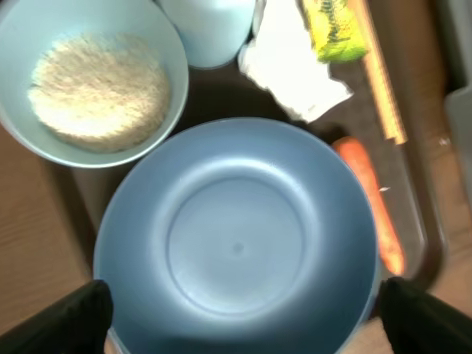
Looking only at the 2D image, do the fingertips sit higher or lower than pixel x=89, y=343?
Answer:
higher
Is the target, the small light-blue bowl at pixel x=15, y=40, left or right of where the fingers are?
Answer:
left
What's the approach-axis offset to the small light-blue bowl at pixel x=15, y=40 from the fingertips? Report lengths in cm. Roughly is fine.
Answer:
~15 cm
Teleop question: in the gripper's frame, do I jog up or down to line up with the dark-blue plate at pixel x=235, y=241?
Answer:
down
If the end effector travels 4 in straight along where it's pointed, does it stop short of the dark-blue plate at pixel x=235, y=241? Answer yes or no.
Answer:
yes
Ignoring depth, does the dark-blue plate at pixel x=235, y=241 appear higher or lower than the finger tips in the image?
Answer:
higher
